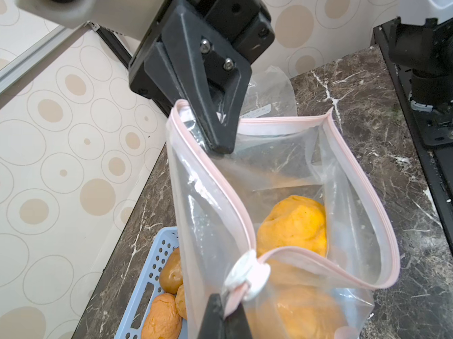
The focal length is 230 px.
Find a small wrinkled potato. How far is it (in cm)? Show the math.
Position in the image: (162, 325)
Edges: (144, 320), (179, 334)
Apparent size = √((179 − 144)² + (334 − 320)²) = 38 px
True size ≈ 5.9 cm
Distance = focal length × true size / apparent size = 230 × 5.9 / 38 = 35.7 cm
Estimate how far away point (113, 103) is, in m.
0.765
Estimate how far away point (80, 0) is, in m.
0.119
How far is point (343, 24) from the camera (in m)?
0.605
